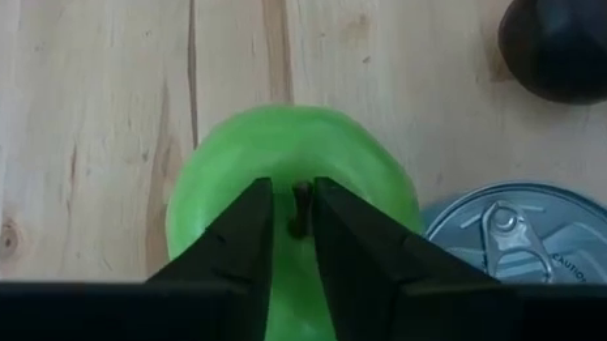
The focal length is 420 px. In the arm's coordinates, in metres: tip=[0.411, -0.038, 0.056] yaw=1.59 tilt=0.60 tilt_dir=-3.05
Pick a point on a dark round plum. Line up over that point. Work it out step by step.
Dark round plum: pixel (589, 24)
Going straight down, the gripper lands at: (294, 192)
Error right in the image ≈ 0.102 m
Error up in the image ≈ 0.057 m
Image right, in the arm's axes = (cos(yaw), sin(yaw)) = (cos(1.59), sin(1.59)) = (-0.019, 1.000)
Image up, in the arm's axes = (-sin(yaw), cos(yaw)) = (-1.000, -0.019)
Move = error right * image right + error up * image up = 0.102 * (-0.019, 1.000) + 0.057 * (-1.000, -0.019) = (-0.059, 0.101) m
New position = tip + move = (0.411, -0.038) + (-0.059, 0.101) = (0.352, 0.063) m
Distance to move = sqrt((-0.059)^2 + 0.101^2) = 0.117 m
Lined up before moving (within 0.02 m)? 0.117 >= 0.02, so no
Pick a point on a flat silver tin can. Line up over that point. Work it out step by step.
Flat silver tin can: pixel (534, 252)
Going straight down, the gripper lands at: (294, 192)
Error right in the image ≈ 0.081 m
Error up in the image ≈ -0.018 m
Image right, in the arm's axes = (cos(yaw), sin(yaw)) = (cos(1.59), sin(1.59)) = (-0.019, 1.000)
Image up, in the arm's axes = (-sin(yaw), cos(yaw)) = (-1.000, -0.019)
Move = error right * image right + error up * image up = 0.081 * (-0.019, 1.000) + (-0.018) * (-1.000, -0.019) = (0.016, 0.081) m
New position = tip + move = (0.411, -0.038) + (0.016, 0.081) = (0.427, 0.043) m
Distance to move = sqrt(0.016^2 + 0.081^2) = 0.083 m
Lined up before moving (within 0.02 m)? 0.083 >= 0.02, so no
